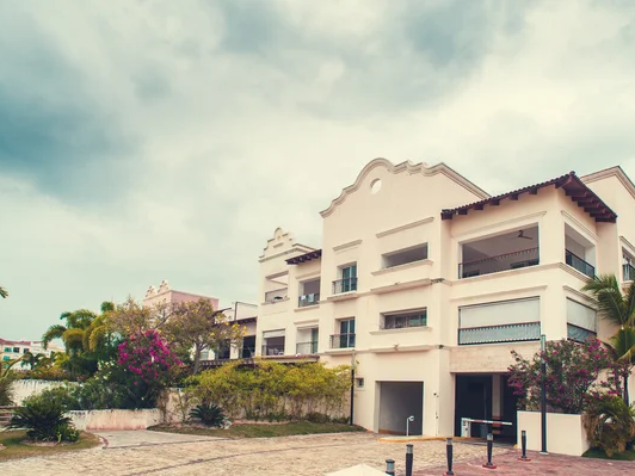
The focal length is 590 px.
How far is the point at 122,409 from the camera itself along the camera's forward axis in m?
23.0

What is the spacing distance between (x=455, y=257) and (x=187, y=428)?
1350 cm

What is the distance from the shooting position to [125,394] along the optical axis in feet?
77.4

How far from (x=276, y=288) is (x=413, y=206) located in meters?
14.4

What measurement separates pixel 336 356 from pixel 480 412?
7457mm

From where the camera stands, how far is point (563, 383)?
1950cm

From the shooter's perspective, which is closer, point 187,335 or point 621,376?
point 621,376

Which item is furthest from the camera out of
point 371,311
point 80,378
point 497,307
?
point 80,378

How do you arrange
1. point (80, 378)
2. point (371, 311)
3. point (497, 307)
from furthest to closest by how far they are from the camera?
point (80, 378) > point (371, 311) > point (497, 307)

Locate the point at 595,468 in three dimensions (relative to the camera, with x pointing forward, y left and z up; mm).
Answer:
(16281, -7666, -6366)

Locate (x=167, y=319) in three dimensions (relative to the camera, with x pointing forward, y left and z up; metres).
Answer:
(32.99, 8.44, -4.57)

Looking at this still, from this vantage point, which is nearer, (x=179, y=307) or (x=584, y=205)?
(x=584, y=205)

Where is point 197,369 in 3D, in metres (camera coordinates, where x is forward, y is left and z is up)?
(33.29, 6.81, -7.46)

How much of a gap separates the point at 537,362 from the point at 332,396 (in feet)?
35.3

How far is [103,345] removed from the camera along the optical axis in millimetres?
31812

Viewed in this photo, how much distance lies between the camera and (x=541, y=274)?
74.9ft

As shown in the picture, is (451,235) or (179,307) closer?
(451,235)

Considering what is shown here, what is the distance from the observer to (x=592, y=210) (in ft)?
82.1

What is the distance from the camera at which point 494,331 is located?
24.0 metres

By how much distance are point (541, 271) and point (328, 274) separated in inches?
480

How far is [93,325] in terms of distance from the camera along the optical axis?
3776cm

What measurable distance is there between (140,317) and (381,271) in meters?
12.0

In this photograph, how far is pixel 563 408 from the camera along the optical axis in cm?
1977
